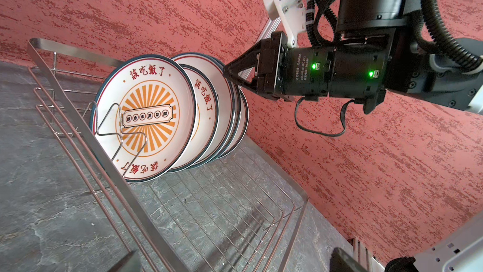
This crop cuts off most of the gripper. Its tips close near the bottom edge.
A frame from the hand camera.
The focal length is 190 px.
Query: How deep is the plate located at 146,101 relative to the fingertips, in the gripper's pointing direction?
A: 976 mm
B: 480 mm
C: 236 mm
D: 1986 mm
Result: C: 236 mm
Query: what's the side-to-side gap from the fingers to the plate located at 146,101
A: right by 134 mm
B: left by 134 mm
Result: B: left by 134 mm
